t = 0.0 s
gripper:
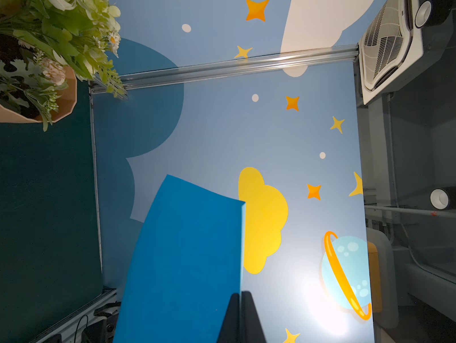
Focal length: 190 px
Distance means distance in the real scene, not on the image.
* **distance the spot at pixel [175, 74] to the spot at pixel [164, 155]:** 10 inches
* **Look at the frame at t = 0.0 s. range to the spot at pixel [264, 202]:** 26 inches
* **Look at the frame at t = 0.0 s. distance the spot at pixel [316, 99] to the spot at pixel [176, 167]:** 21 inches
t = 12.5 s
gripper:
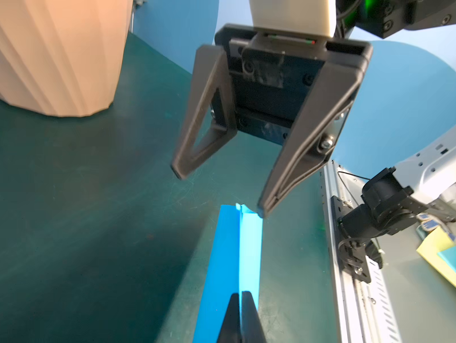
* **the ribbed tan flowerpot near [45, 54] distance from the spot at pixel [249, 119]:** 9 inches
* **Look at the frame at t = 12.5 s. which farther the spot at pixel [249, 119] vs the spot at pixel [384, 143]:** the spot at pixel [384, 143]
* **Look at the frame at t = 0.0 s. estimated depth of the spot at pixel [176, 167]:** 28 inches
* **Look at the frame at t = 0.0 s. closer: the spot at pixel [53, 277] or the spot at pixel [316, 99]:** the spot at pixel [53, 277]
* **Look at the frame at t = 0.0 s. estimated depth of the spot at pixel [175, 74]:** 27 inches
